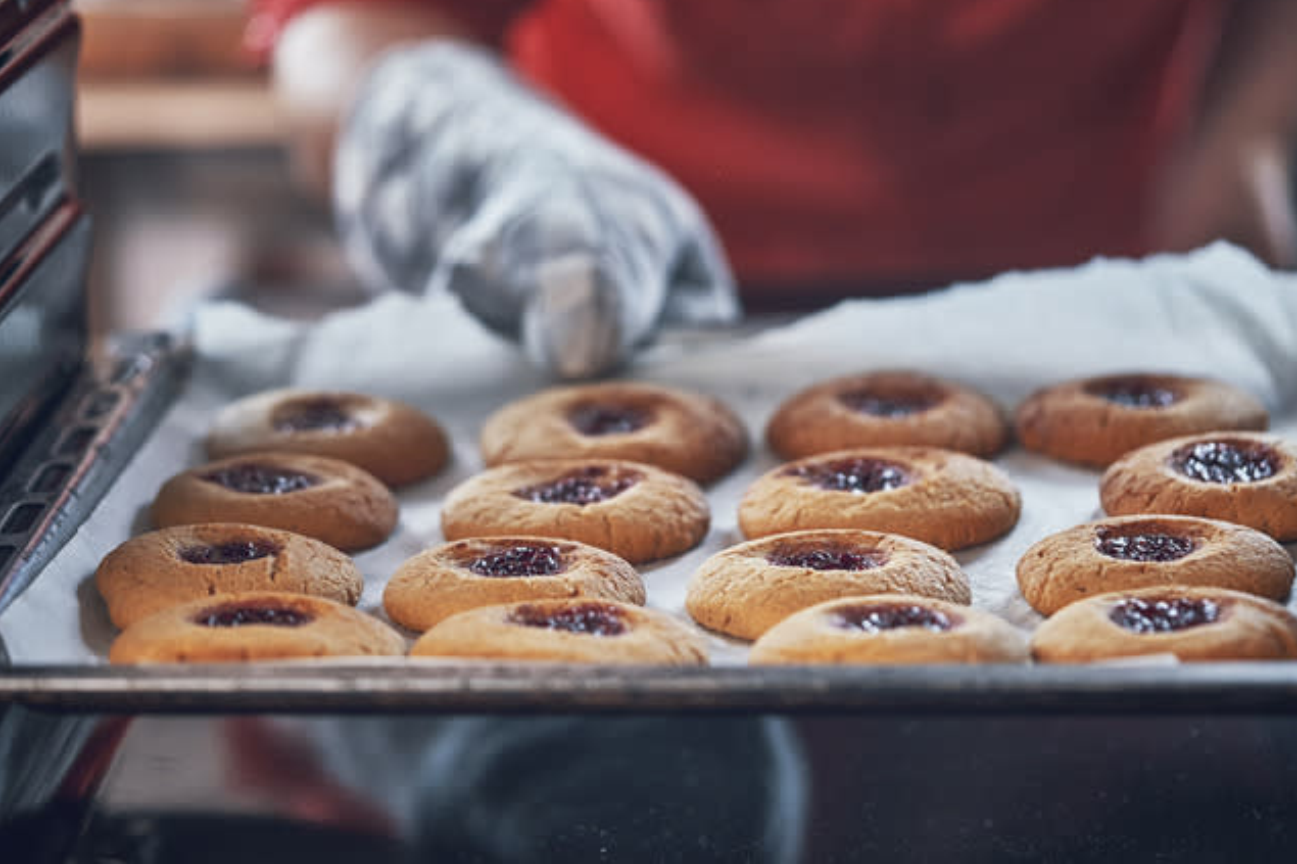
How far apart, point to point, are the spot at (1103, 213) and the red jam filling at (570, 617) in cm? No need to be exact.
49 centimeters.
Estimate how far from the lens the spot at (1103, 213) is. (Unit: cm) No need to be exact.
109 centimeters.
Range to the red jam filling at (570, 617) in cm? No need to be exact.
67 centimeters.
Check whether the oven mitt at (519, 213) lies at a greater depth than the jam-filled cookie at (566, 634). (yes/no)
Yes.
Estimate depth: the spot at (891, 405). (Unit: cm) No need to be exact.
84 centimeters.
